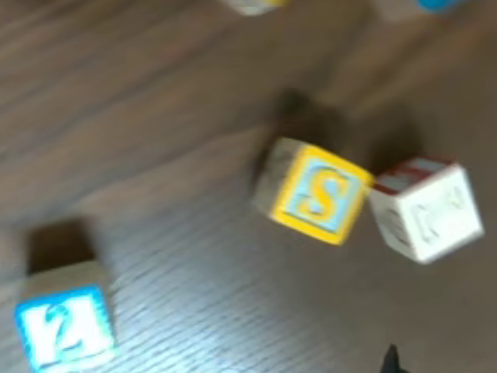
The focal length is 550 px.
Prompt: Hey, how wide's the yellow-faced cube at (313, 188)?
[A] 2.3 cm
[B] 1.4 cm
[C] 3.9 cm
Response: [C]

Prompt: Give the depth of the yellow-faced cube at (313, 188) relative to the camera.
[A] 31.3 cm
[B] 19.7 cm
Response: [B]

